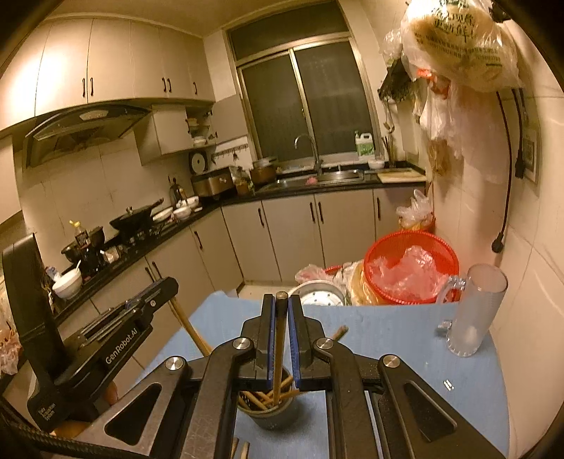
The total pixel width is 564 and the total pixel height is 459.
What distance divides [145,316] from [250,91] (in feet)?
7.150

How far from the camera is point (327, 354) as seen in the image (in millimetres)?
70

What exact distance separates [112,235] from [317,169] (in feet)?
5.415

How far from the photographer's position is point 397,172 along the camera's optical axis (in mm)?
1188

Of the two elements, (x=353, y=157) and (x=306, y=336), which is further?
(x=353, y=157)

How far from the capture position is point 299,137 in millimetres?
1772

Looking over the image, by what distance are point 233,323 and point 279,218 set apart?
1.081m

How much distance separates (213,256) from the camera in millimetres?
1531

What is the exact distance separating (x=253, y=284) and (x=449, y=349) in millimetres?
1724

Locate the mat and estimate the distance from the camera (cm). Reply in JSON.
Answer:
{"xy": [405, 338], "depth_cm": 32.9}

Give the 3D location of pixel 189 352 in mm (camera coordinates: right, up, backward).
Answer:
(-196, -239, -407)

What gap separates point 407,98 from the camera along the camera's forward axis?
920 mm

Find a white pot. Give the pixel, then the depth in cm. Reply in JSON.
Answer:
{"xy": [317, 294], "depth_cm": 85.2}

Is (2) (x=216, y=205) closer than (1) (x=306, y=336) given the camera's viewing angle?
No

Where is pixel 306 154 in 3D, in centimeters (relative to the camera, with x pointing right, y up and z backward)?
(26.1, 81.5, -183.2)

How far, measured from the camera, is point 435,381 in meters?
0.227

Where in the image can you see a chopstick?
[190,328]

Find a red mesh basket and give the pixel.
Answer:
[410,264]

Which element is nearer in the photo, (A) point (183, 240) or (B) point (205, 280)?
(A) point (183, 240)

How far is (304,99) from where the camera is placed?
158.5 centimetres

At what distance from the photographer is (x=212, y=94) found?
1666 mm

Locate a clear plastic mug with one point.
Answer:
[474, 310]
